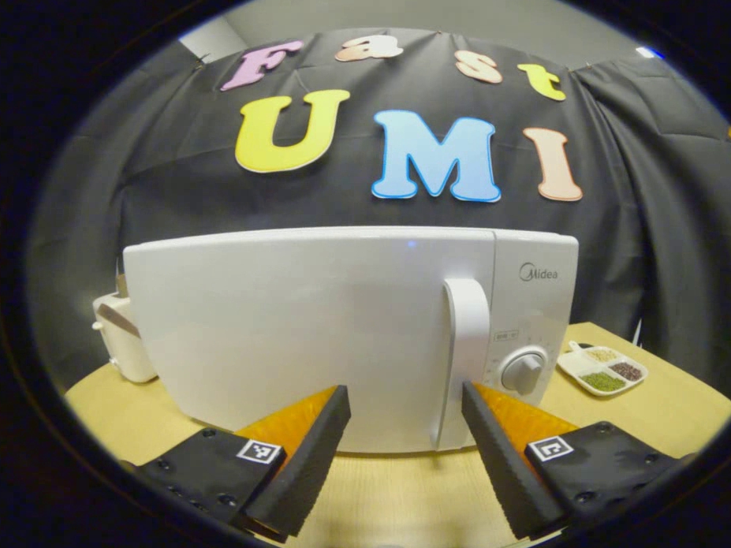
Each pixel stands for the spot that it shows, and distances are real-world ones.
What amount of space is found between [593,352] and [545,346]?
1.262 feet

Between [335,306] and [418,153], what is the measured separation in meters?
0.633

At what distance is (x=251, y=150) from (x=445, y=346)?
0.766 meters

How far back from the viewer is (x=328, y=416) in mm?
106

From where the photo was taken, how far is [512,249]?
15.0 cm

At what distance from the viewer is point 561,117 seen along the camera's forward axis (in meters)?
0.573

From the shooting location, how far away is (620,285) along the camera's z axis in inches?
21.69

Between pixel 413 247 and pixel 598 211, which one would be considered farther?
pixel 598 211

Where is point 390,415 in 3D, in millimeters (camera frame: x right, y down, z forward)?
(17, 136, 182)

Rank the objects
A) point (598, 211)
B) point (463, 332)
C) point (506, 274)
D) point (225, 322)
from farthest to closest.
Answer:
point (598, 211)
point (225, 322)
point (506, 274)
point (463, 332)

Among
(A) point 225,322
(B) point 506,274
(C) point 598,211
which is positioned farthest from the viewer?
(C) point 598,211

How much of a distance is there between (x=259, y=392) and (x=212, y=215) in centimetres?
63.5

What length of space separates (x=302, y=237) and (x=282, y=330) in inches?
3.01

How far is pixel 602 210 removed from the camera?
0.567 meters

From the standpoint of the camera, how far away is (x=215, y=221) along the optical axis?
0.621 metres

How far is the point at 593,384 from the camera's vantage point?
10.04 inches

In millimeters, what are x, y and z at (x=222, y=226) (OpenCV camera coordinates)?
(-410, -149, 624)

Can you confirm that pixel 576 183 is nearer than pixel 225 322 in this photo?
No

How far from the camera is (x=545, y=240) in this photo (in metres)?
0.146

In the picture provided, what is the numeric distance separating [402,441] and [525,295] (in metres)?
0.189

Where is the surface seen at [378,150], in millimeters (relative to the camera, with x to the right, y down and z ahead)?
(23, -387, 625)

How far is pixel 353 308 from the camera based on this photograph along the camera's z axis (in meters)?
0.167

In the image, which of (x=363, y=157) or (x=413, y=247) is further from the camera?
(x=363, y=157)
